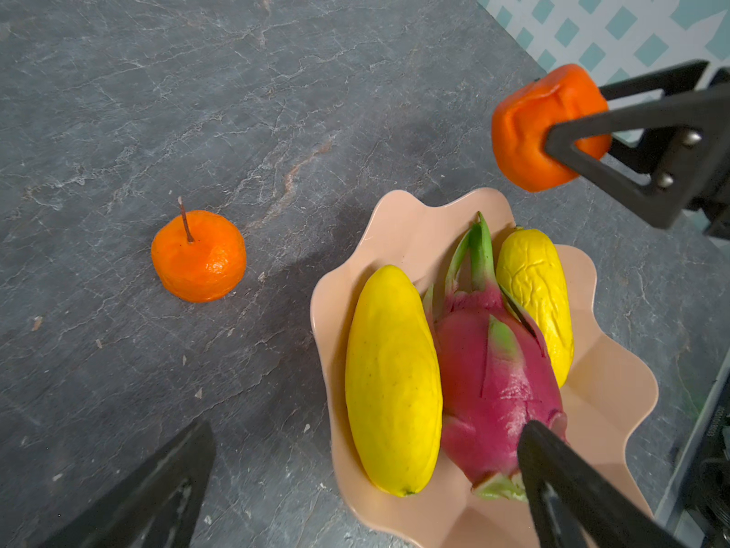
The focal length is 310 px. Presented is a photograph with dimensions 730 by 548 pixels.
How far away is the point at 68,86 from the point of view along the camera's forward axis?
0.887 feet

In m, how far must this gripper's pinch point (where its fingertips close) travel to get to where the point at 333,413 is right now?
0.086

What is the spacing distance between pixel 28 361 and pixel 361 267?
0.718 feet

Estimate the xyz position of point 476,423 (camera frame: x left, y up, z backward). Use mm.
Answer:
(-62, -77, -172)

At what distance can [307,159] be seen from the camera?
311 mm

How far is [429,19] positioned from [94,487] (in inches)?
25.56

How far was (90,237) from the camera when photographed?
0.749 ft

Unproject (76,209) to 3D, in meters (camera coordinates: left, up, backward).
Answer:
(0.223, 0.046, -0.233)

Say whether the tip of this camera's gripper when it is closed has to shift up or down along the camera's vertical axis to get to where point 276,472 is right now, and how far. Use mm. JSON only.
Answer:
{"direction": "down", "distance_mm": 74}

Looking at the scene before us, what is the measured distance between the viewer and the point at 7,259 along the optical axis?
0.209m

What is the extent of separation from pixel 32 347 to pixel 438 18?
0.632 meters

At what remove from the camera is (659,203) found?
168 mm

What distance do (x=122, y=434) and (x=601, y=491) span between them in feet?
0.790

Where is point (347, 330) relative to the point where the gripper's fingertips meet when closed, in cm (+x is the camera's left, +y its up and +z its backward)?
(1.0, 1.3, -11.1)

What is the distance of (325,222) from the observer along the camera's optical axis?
28.9 cm

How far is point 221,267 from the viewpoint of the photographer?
0.685 ft

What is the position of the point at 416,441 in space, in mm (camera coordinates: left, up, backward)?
(-25, -77, -153)

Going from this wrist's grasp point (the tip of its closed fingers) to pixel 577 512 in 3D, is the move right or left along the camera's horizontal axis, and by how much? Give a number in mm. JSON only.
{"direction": "right", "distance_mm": 50}

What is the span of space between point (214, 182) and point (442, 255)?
215 millimetres

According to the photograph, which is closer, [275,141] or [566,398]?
[566,398]

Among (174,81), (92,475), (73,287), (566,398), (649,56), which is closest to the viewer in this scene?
(92,475)

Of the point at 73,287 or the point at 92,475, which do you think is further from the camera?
the point at 73,287

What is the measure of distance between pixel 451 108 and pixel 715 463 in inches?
17.49

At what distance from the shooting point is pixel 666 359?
335 mm

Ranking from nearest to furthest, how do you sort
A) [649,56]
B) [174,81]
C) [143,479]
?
[143,479]
[174,81]
[649,56]

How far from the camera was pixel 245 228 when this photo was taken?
26.4 centimetres

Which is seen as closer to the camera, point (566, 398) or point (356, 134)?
point (566, 398)
